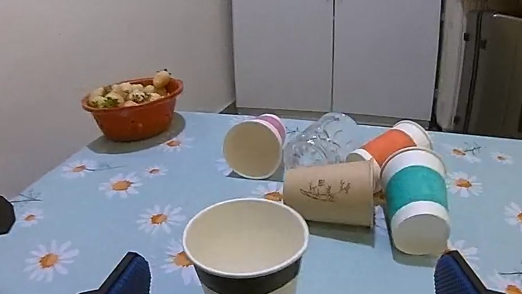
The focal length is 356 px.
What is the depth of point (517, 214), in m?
0.36
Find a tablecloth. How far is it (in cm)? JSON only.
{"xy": [496, 215], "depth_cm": 36.2}
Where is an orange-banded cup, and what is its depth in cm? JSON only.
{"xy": [389, 140], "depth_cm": 40.6}
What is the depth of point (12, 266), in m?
0.28
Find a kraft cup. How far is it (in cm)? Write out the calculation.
Location: (331, 193)
Opposite edges: (283, 184), (373, 194)
Apparent size = √((373 − 283)² + (194 − 184)²) = 91 px
Real size ≈ 8.9 cm
Distance from the camera = focal length × real size ÷ apparent size = 356 × 8.9 ÷ 91 = 34.8 cm
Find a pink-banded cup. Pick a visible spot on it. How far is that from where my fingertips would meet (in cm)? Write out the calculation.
Where the fingertips would meet: pixel (292, 256), depth ≈ 12.9 cm
Pink-banded cup: pixel (252, 146), depth ≈ 43.6 cm
Forward = object depth − fingertip depth = 43.6 − 12.9 = 30.7 cm
Right of the fingertips ≈ -4.6 cm
Down from the fingertips ≈ -5.1 cm
Total distance = √(forward² + right² + down²) = √(30.7² + (-4.6)² + (-5.1)²) = 31.5 cm
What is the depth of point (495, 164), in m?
0.47
